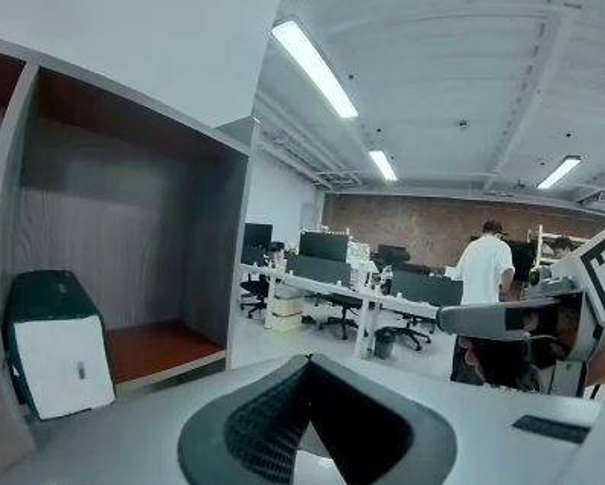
d(the spot at pixel column 223, row 250, the spot at pixel column 442, row 290) (meters) = 2.12
closest to lens, the spot at pixel column 157, row 203 or the spot at pixel column 371, row 331 = spot at pixel column 157, row 203
estimated depth of the spot at pixel column 401, row 157 (meters) = 3.76
nearest to cam (the spot at pixel column 442, row 290|the spot at pixel column 307, row 171) = spot at pixel column 442, row 290
viewer distance to the spot at pixel column 223, row 250 (meters) = 0.31
